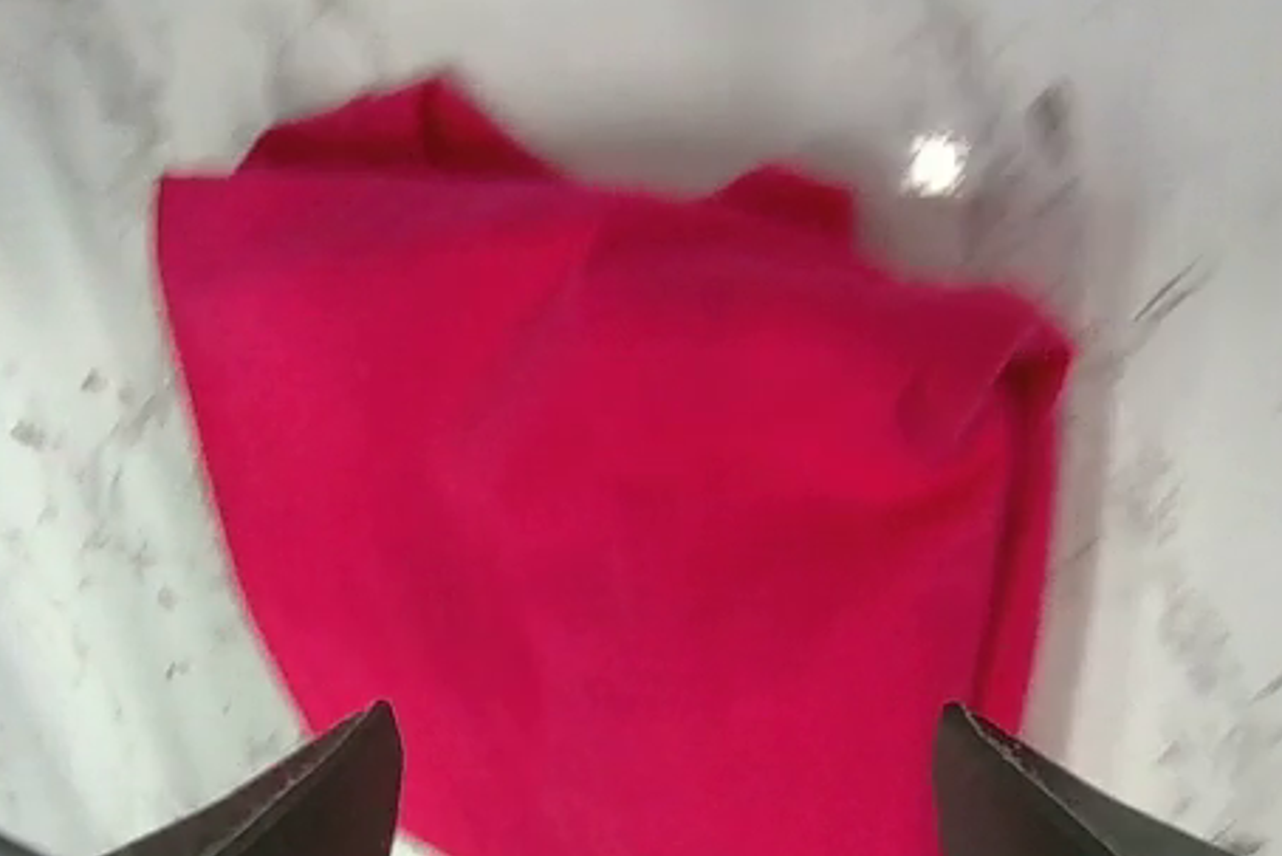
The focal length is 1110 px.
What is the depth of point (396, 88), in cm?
28.3
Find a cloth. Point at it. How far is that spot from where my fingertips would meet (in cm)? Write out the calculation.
Where the fingertips would meet: at (664, 739), depth ≈ 14.9 cm
Cloth: at (642, 490), depth ≈ 24.1 cm
Forward = object depth - fingertip depth = 24.1 - 14.9 = 9.2 cm
Right of the fingertips ≈ -0.6 cm
Down from the fingertips ≈ -4.1 cm
Distance = sqrt(forward^2 + right^2 + down^2) = sqrt(9.2^2 + (-0.6)^2 + (-4.1)^2) = 10.1 cm
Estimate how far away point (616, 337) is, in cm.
22.2
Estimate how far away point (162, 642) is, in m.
0.471
